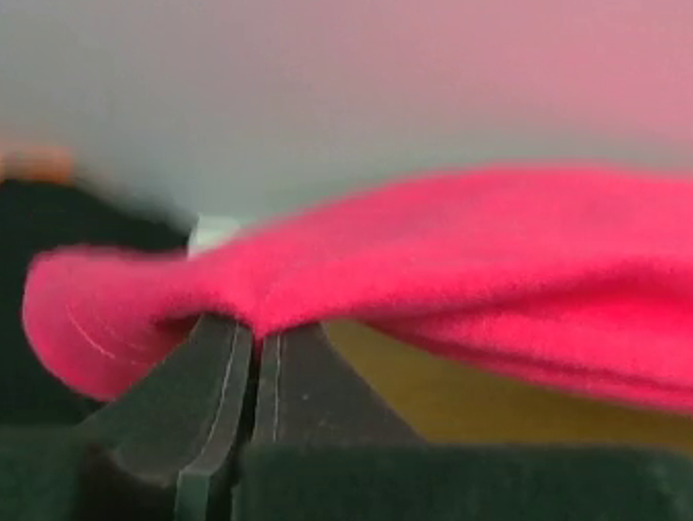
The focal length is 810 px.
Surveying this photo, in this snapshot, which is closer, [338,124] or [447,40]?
[447,40]

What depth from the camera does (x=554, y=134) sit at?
57.7 centimetres

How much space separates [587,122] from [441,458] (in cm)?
56.5

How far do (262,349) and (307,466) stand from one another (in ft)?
0.239

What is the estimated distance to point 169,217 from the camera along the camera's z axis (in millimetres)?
615

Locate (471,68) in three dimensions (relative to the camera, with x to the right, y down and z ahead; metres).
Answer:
(0.082, -0.125, 0.522)

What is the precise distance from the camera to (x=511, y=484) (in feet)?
0.112

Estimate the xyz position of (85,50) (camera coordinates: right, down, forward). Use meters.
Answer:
(-0.173, -0.139, 0.514)

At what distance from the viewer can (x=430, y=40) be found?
502mm

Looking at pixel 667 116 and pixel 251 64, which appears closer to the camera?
pixel 251 64

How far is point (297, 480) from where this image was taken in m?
0.034

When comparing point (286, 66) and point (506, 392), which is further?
point (506, 392)

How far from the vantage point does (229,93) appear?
54.7 centimetres

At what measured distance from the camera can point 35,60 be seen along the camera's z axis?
1.715ft

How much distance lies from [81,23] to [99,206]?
0.453 ft

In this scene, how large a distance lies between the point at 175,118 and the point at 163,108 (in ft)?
0.041

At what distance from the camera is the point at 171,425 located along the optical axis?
0.081 metres
